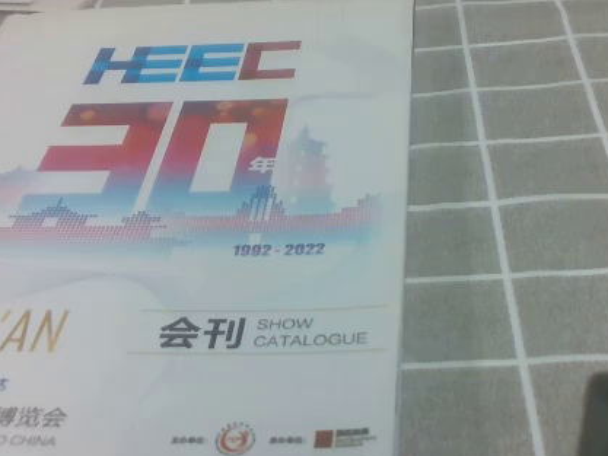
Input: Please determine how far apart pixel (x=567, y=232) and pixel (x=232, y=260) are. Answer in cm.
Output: The straight-line distance between pixel (x=567, y=232) and pixel (x=232, y=260) is 10.9 cm.
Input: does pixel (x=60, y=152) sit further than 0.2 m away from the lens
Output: Yes.
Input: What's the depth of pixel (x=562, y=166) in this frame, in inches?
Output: The distance between the lens and pixel (x=562, y=166) is 12.3 in.
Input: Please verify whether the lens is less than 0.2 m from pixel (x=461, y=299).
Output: No.
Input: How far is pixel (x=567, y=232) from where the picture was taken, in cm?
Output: Relative to the camera, pixel (x=567, y=232) sits at a depth of 28.8 cm.
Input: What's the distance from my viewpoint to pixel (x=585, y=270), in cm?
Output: From where the picture was taken, pixel (x=585, y=270) is about 27.3 cm away.
